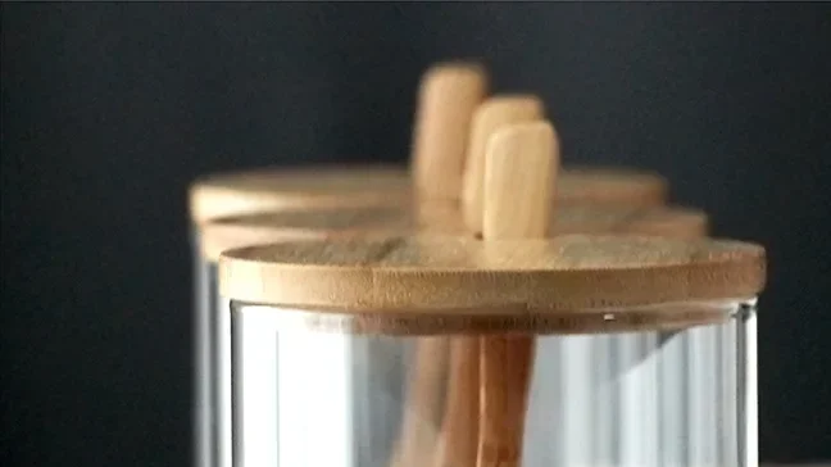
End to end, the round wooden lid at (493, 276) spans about 9 cm.
